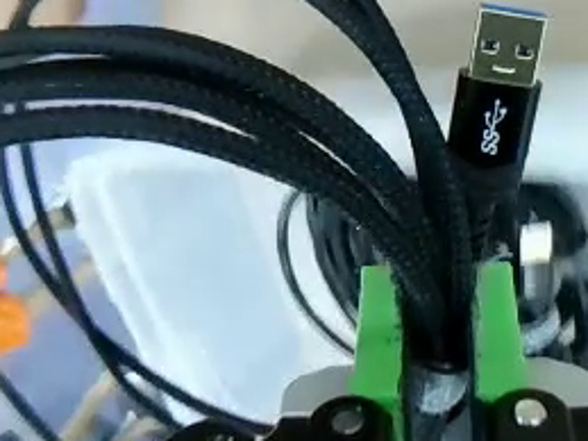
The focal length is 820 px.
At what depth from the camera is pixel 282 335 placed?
1.671 ft

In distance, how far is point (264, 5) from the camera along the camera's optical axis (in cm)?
41.5

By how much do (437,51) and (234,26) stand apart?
11.8 cm

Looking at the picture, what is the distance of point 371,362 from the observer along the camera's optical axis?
12.4cm

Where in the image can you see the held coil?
[328,144]

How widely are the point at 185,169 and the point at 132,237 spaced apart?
50 mm

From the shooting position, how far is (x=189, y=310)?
45.4 centimetres

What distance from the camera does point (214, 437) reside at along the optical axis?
0.111m

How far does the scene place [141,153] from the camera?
0.376m

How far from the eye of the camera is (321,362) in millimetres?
517

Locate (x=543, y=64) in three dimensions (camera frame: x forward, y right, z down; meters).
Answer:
(0.349, 0.110, -0.069)

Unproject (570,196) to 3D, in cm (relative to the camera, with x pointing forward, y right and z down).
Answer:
(35.7, 12.4, -0.9)

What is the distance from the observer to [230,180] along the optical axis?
18.77 inches

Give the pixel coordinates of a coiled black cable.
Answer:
(130,128)

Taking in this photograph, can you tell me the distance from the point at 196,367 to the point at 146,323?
42 mm
